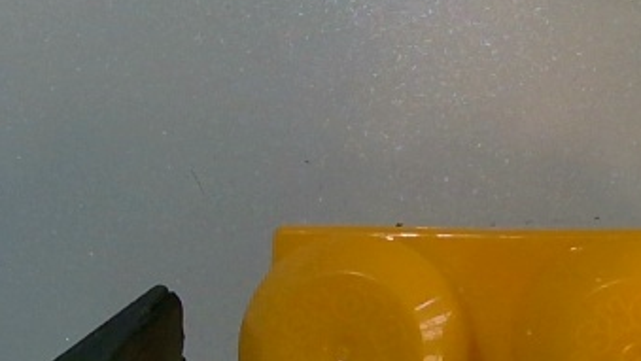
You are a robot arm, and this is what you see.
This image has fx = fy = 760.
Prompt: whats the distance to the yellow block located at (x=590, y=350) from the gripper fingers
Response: It's 1.1 inches.

